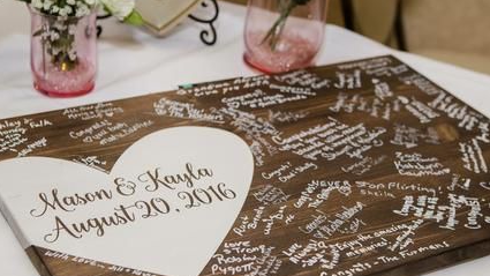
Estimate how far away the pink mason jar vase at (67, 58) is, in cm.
109.5
